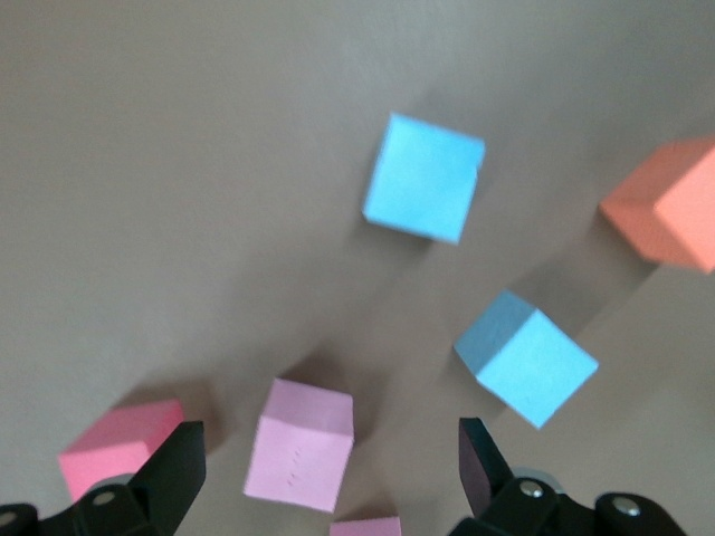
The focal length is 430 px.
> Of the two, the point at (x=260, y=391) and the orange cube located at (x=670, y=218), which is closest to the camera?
Looks like the orange cube located at (x=670, y=218).
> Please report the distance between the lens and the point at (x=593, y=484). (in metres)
Looks like 0.368 metres.
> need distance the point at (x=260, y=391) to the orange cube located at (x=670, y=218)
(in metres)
Around 0.309 metres.
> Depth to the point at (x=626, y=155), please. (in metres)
Its depth is about 0.316 metres.
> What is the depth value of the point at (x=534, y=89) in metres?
About 0.305 metres.
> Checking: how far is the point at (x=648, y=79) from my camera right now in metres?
About 0.307 metres from the camera.
